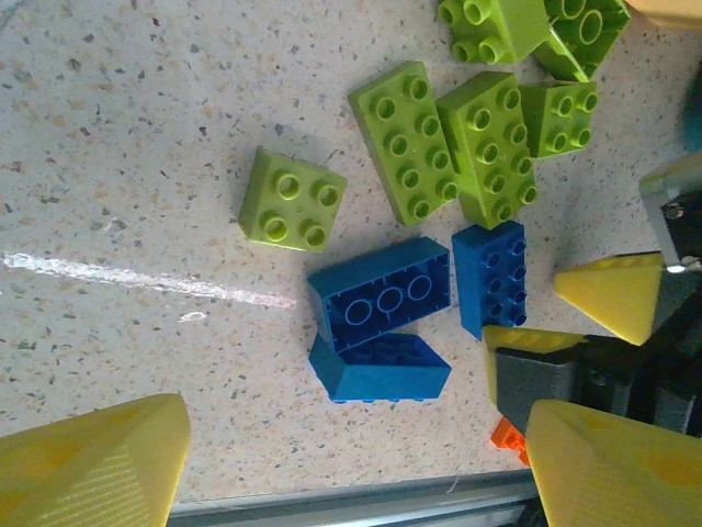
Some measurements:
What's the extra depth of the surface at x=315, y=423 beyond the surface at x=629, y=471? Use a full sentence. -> The camera's distance to the surface at x=315, y=423 is greater than its distance to the surface at x=629, y=471 by 6.9 inches.
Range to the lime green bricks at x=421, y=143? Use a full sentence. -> The depth at the lime green bricks at x=421, y=143 is 7.1 inches.
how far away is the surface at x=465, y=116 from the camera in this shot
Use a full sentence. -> The distance between the camera and the surface at x=465, y=116 comes out to 6.9 inches.
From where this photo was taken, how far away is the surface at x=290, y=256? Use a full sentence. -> The surface at x=290, y=256 has a depth from the camera of 7.4 inches.
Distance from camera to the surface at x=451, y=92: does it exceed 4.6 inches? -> Yes
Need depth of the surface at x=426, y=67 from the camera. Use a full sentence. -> Measured from the camera, the surface at x=426, y=67 is 7.0 inches away.
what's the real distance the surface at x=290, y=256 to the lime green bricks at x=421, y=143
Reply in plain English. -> Straight-line distance, the surface at x=290, y=256 to the lime green bricks at x=421, y=143: 2.9 inches.
